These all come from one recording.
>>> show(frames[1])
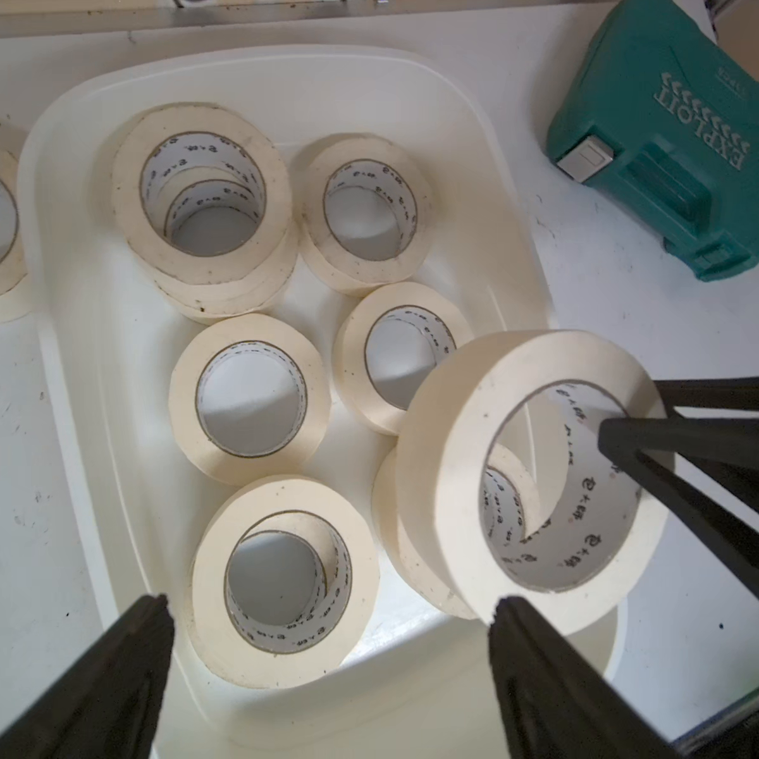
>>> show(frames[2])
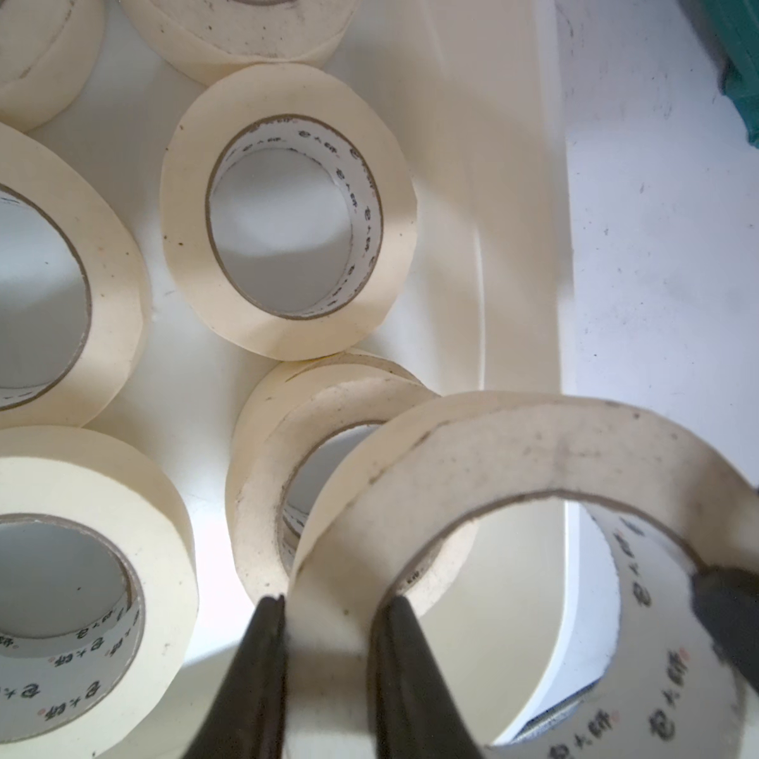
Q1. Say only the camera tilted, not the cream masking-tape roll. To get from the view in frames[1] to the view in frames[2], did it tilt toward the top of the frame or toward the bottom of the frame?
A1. toward the bottom of the frame

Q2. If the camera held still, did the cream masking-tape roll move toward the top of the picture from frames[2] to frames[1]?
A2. no

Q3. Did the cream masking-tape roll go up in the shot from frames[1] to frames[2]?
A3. yes

